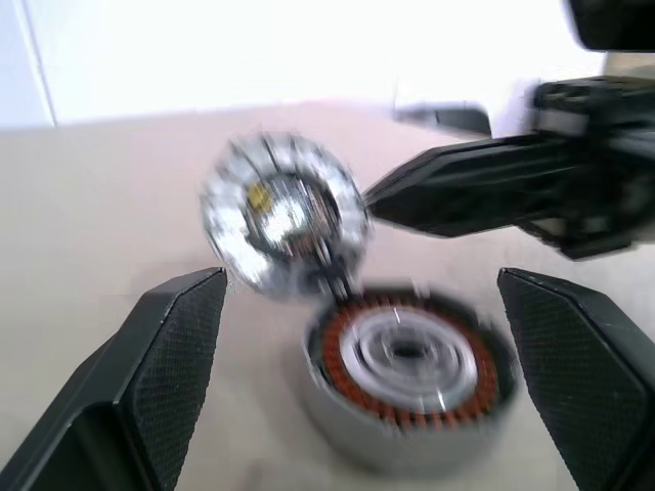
Input: In three-dimensional space, how far apart are the spot at pixel (361,386) and the spot at pixel (614,333)?
Output: About 10.9 centimetres
Input: The spot at pixel (110,367) and the copper-ringed motor housing seen at (408,373): how much farther off is the second one?
Output: About 10.9 centimetres
Input: So how far away from us is the spot at pixel (361,386) in this picture?
Output: About 16.1 centimetres
